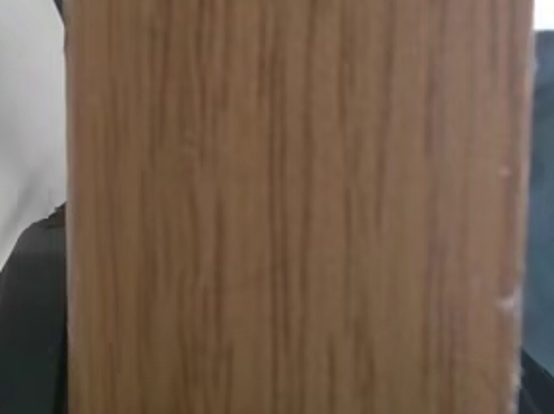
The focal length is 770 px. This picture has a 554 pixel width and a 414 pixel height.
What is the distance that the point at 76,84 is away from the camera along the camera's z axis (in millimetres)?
59

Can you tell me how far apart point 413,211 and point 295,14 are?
17 millimetres

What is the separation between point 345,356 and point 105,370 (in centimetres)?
1.8

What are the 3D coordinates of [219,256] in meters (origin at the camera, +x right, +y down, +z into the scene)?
(-0.004, 0.004, 0.059)

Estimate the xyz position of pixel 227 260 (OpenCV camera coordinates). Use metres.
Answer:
(-0.004, 0.004, 0.059)

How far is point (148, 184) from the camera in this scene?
2.31 inches

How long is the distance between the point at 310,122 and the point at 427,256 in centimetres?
1.3

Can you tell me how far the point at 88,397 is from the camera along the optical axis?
0.059m

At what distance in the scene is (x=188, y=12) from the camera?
0.058 metres

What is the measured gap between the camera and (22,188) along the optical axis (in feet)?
1.407

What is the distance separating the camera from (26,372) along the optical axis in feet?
0.218

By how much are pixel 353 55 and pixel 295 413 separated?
28 mm

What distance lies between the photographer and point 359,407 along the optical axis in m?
0.061

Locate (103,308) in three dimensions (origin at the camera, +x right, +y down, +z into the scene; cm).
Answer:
(-1.3, 0.8, 5.9)

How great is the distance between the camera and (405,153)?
2.36 inches

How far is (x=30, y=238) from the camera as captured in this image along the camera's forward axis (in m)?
0.081

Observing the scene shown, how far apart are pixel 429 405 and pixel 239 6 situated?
0.111 feet
